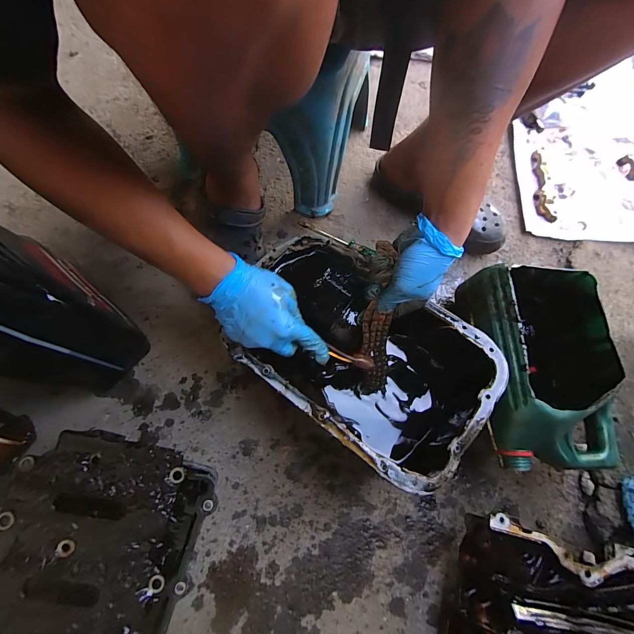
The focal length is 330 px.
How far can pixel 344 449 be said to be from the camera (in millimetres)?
471

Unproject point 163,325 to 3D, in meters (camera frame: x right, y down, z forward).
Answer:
(-0.236, 0.014, 0.502)

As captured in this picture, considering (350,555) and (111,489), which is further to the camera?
(350,555)

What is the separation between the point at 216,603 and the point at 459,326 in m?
0.459

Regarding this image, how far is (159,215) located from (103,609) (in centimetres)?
40.3

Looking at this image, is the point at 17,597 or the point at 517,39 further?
the point at 17,597

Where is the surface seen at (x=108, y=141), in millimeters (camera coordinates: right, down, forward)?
(-188, -159, 294)

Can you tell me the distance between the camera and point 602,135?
711 mm

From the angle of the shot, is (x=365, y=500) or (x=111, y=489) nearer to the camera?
(x=111, y=489)

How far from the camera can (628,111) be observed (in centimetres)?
74.8

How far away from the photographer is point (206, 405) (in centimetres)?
46.5

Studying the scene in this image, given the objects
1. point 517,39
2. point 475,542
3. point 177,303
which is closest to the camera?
point 517,39

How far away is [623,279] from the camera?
0.609 m

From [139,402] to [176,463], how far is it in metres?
0.147

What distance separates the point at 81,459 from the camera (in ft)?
1.151

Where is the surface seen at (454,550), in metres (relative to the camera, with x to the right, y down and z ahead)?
(0.190, 0.323, 0.449)

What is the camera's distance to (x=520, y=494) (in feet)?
1.592

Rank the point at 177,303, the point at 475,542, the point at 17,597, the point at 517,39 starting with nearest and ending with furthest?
the point at 517,39 → the point at 17,597 → the point at 475,542 → the point at 177,303

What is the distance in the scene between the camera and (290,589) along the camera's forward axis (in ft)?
1.367

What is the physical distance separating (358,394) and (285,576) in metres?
0.249

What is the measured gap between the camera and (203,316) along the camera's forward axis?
0.509 metres

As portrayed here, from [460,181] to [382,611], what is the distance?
1.708 feet

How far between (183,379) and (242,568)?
257 millimetres
